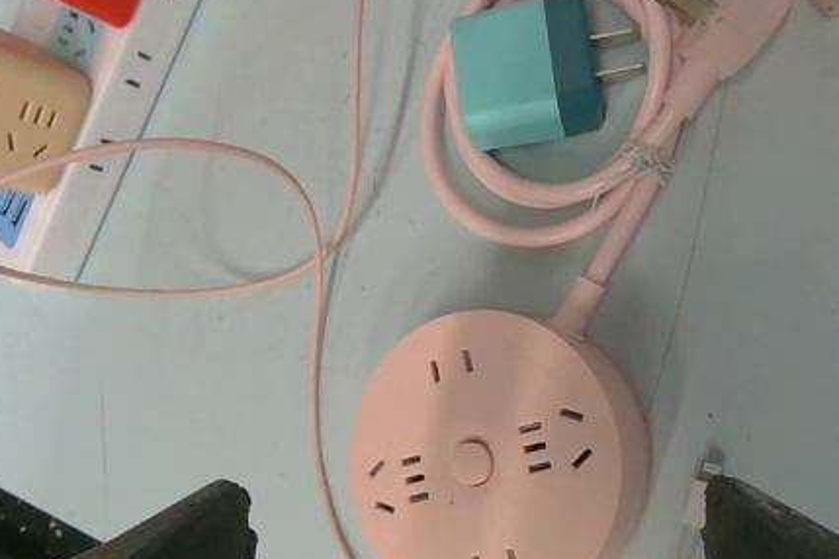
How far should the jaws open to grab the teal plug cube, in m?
0.044
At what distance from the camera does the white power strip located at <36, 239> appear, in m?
0.377
